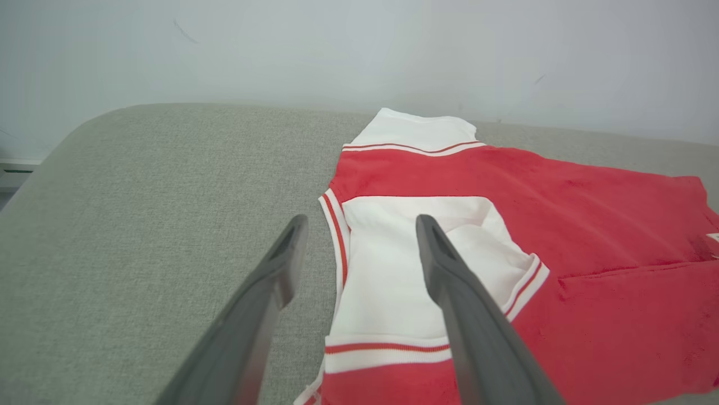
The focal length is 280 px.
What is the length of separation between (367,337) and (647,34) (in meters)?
0.594

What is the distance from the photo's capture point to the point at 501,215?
231mm

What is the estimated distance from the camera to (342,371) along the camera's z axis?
0.490 ft

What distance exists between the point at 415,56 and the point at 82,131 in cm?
44.0

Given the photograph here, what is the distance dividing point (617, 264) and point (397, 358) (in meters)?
0.198

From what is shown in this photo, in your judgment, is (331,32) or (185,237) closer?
(185,237)

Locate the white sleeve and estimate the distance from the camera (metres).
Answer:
(392, 270), 0.184 metres

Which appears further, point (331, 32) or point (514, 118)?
point (514, 118)

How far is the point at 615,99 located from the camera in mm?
475

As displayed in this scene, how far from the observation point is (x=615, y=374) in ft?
0.529

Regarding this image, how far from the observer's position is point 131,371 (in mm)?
149

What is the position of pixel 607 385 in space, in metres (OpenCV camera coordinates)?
(0.154, 0.117, 0.157)

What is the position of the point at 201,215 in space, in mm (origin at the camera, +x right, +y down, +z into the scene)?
(-121, 16, 213)

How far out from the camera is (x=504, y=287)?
0.585ft

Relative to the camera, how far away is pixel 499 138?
1.047ft

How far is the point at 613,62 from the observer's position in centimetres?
42.4

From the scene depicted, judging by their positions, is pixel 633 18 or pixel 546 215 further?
pixel 633 18

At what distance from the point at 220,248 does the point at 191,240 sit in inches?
0.96
